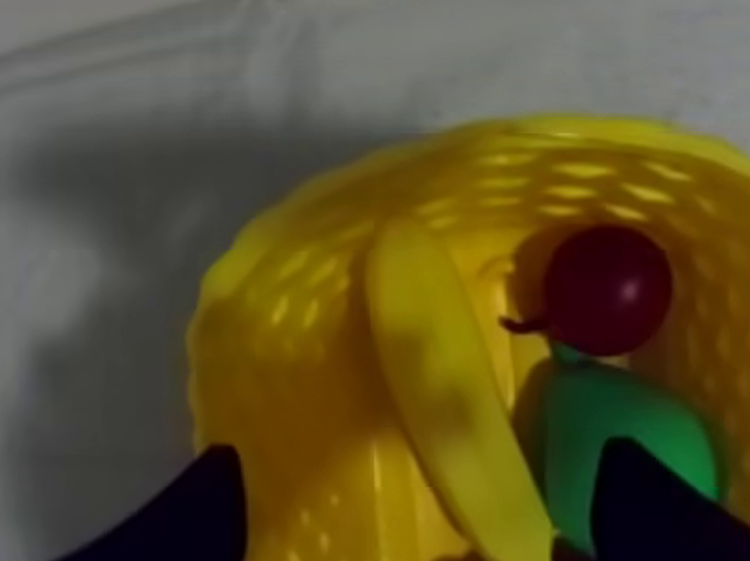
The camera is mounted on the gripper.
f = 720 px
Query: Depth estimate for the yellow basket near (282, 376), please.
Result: Approximately 233 mm.
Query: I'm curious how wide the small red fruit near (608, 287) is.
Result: That'd be about 51 mm.
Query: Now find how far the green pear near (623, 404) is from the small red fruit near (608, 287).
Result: Estimated: 45 mm.
